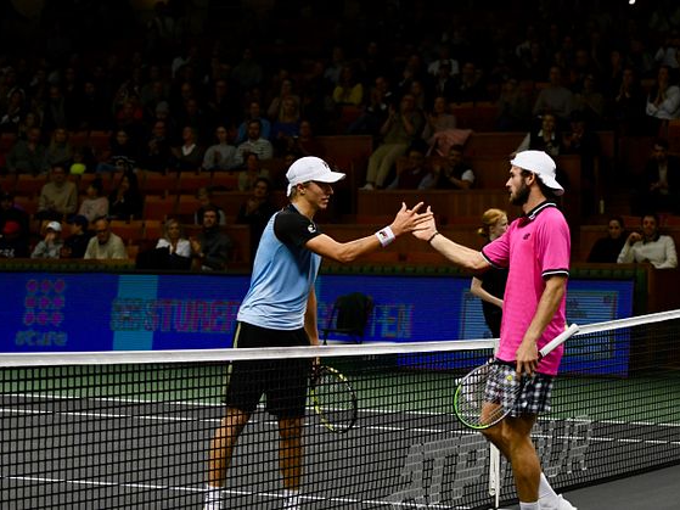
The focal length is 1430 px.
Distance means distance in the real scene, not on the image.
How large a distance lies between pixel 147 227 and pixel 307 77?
533cm

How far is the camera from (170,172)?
22795 millimetres

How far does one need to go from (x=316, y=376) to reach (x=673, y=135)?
1395cm

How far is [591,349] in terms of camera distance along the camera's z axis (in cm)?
1622

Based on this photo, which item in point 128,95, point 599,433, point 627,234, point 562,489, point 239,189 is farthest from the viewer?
point 128,95

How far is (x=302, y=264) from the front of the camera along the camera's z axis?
7668 mm

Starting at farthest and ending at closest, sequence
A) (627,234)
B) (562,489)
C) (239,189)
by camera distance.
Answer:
(239,189)
(627,234)
(562,489)

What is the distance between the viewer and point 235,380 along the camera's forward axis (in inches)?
299

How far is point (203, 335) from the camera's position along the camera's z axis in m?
18.1

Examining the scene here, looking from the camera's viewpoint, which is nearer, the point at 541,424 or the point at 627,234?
the point at 541,424

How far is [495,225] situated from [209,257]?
756 centimetres

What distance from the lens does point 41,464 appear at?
10.8m

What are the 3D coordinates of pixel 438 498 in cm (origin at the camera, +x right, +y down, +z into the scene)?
(59, 146, 859)

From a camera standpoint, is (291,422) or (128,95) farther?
(128,95)

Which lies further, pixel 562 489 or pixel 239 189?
pixel 239 189

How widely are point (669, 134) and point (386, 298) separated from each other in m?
5.63

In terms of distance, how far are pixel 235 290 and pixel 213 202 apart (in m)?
2.86

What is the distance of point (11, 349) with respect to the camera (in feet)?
63.1

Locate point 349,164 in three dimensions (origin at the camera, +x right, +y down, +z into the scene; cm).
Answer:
(14, -132, 2106)

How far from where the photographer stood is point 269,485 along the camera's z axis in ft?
31.0

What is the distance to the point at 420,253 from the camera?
18.6 meters

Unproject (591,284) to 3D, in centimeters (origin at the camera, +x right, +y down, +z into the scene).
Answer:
(296, 34, 1678)

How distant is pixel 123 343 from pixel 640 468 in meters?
9.59
